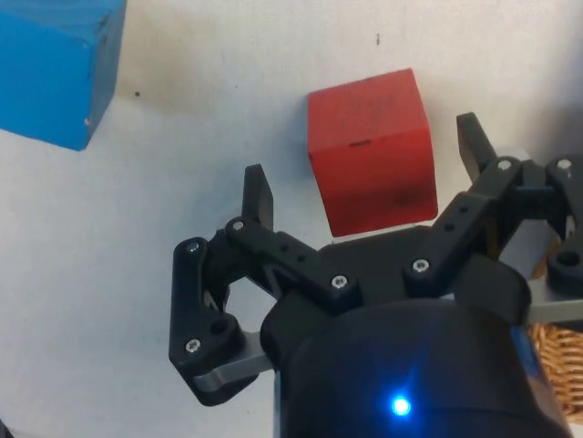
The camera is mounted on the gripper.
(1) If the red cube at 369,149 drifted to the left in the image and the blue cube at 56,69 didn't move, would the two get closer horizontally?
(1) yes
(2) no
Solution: 1
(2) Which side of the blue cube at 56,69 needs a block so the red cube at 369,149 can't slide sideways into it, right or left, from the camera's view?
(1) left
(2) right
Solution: 2
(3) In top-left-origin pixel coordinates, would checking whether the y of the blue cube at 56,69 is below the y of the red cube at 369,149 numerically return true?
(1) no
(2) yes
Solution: 2
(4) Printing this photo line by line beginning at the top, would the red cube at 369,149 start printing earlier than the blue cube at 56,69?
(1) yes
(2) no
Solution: 2
